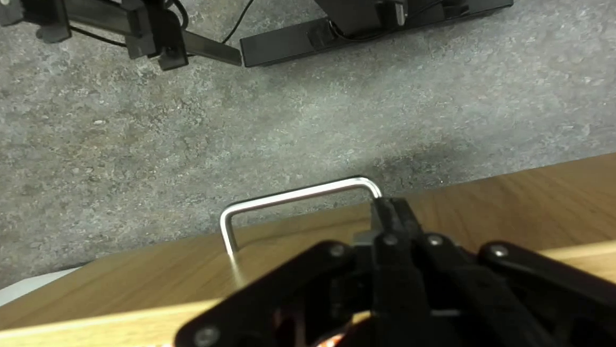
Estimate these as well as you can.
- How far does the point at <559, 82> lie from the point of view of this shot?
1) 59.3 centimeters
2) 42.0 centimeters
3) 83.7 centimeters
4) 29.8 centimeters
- 3) 83.7 centimeters
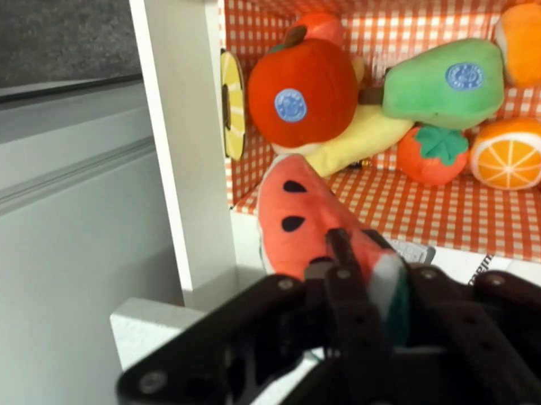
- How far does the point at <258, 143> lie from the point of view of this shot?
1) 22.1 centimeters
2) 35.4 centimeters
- 2) 35.4 centimeters
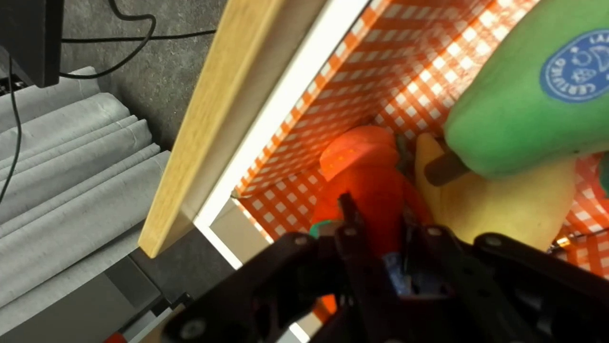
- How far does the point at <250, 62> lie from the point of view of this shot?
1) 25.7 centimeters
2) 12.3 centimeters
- 2) 12.3 centimeters
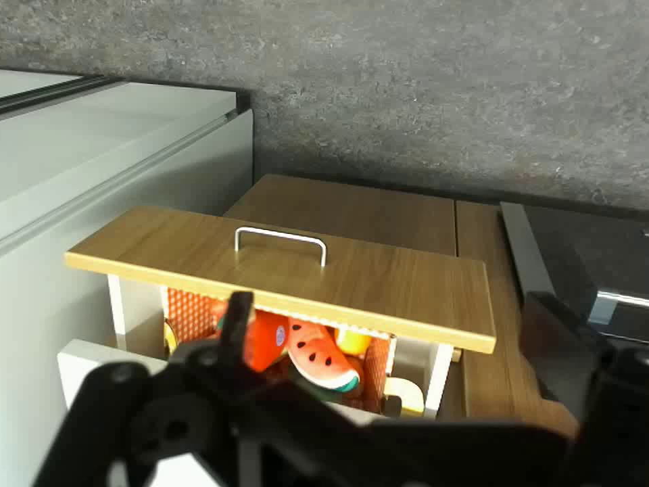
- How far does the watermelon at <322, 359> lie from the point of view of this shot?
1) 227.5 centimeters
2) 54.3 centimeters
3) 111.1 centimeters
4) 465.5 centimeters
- 2) 54.3 centimeters
